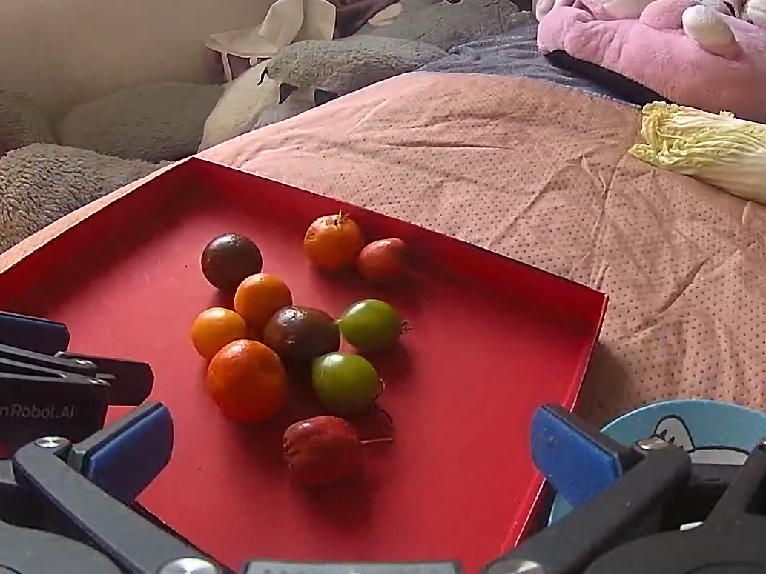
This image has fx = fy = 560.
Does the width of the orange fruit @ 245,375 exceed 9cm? no
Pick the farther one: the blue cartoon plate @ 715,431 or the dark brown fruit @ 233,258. the dark brown fruit
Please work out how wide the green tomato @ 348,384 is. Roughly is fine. 3cm
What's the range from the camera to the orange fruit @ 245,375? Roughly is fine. 25cm
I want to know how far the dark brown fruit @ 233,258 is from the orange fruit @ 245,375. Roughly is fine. 10cm
